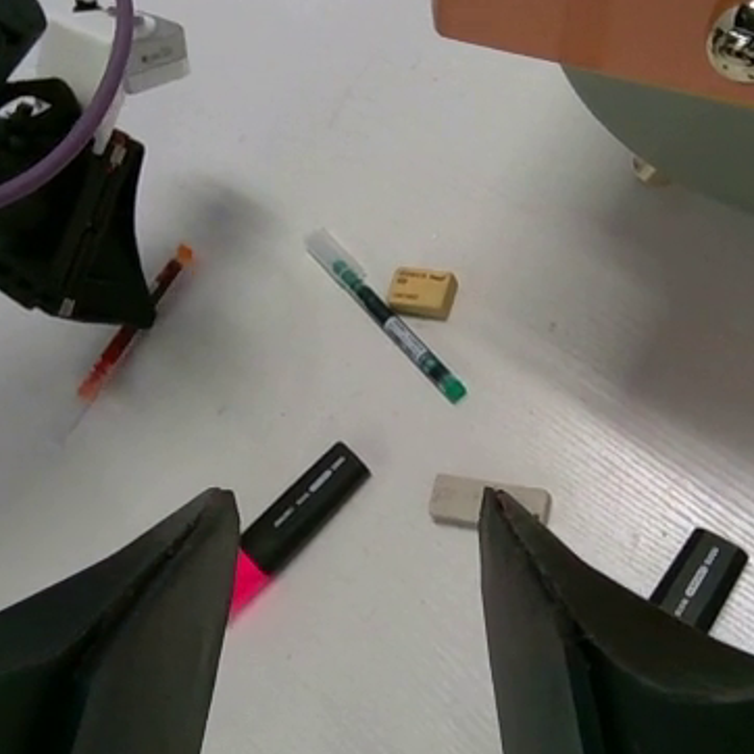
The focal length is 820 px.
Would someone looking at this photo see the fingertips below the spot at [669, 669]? No
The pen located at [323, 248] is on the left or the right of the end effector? left
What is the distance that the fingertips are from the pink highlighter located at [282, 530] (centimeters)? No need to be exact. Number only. 26
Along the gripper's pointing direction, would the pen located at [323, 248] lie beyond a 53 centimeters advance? No
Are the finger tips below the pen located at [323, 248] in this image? Yes
